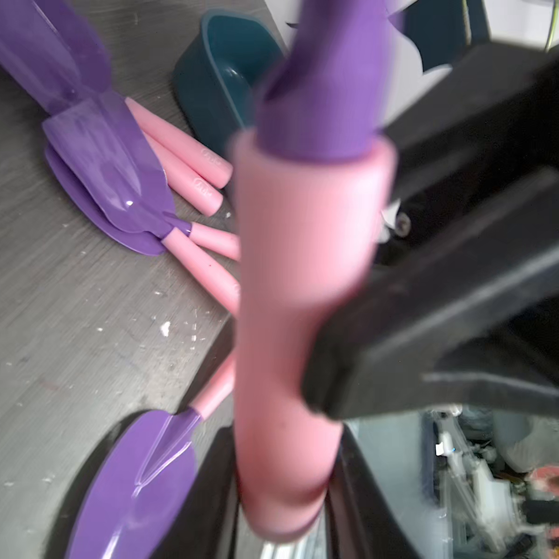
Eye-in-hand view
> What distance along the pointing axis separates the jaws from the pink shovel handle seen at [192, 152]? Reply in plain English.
Looking down the gripper's axis, the fingertips are behind the pink shovel handle seen at [192, 152] by 22.9 cm.
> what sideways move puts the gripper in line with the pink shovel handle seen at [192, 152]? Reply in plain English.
The lateral offset of the pink shovel handle seen at [192, 152] from the gripper fingertips is 7.4 cm to the left.
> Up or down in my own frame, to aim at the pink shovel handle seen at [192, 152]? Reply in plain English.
In the gripper's camera frame, the direction toward the pink shovel handle seen at [192, 152] is up.
